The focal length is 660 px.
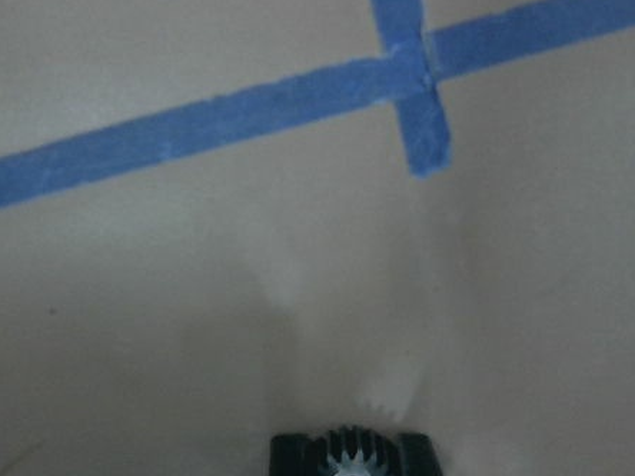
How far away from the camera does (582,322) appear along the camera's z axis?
0.149 m

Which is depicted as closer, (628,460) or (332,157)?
(332,157)

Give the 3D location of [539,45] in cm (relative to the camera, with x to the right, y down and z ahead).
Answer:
(4.4, -3.9, 13.4)

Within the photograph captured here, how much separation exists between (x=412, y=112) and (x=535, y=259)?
1.66 inches

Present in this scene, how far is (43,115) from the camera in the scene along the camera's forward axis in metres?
0.132

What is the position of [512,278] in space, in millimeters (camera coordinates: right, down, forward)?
(43, 9, 146)

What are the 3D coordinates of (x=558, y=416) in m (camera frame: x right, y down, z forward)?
(0.056, 0.041, 0.155)

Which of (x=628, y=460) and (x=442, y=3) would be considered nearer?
(x=442, y=3)

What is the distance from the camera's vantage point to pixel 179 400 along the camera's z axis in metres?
0.149

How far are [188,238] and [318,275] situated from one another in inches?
1.14

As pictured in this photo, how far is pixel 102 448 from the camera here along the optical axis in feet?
0.496

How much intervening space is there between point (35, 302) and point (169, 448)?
0.045 meters

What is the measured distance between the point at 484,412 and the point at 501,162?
5.8 cm

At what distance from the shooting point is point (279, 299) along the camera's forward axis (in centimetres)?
14.4

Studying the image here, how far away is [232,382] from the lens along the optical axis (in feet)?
0.488

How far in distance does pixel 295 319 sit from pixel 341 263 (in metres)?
0.016

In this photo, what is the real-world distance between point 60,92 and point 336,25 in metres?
0.057

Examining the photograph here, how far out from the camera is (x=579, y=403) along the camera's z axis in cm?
15.4

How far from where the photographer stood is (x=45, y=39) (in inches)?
5.08

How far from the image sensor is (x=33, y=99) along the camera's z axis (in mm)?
132
